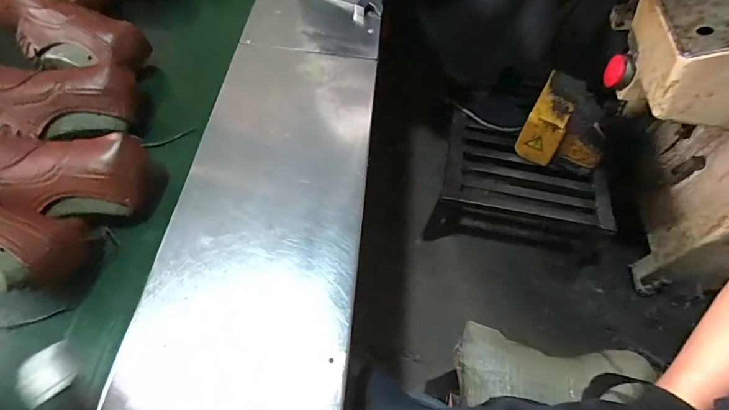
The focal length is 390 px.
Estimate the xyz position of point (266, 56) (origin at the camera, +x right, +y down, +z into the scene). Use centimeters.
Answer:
(-15.3, -23.2, 61.4)

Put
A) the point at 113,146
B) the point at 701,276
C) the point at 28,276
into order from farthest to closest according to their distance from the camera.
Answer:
the point at 701,276, the point at 113,146, the point at 28,276

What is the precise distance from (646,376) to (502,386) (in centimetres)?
21.5

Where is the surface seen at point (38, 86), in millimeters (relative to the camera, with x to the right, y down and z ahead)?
(-402, -146, 483)

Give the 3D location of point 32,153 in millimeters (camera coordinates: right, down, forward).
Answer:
(-370, -58, 436)

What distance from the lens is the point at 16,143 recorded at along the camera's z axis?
0.44 metres

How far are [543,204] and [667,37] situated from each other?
518mm

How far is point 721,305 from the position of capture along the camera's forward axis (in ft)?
1.25

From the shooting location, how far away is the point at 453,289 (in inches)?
49.17

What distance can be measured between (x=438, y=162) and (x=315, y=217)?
0.86m

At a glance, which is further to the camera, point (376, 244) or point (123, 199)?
point (376, 244)

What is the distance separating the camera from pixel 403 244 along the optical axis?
126.6cm

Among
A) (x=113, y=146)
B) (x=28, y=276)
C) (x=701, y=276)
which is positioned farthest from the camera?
(x=701, y=276)

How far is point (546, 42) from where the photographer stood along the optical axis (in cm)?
118.6

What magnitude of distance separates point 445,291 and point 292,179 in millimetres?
875

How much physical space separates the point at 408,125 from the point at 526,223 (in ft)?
1.59

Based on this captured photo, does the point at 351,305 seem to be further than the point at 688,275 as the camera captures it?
No

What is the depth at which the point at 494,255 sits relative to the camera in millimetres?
1258

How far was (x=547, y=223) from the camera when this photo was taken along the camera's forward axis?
1215 millimetres

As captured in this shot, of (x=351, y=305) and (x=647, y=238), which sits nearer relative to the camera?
(x=351, y=305)

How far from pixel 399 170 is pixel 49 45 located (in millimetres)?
916

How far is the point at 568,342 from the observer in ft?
3.93

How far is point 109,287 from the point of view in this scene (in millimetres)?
450
